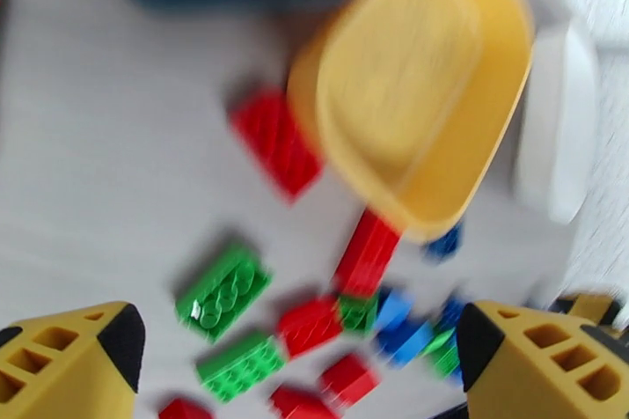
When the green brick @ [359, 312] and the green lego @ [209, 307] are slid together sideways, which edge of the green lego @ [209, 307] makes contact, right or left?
Right.
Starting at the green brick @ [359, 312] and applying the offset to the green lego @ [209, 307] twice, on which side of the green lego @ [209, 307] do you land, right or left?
Left.
